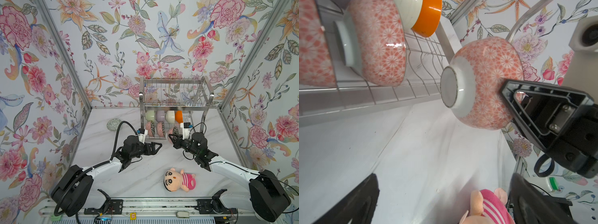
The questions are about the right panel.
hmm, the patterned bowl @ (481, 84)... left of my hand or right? right
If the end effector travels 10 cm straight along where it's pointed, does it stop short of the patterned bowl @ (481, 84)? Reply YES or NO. NO
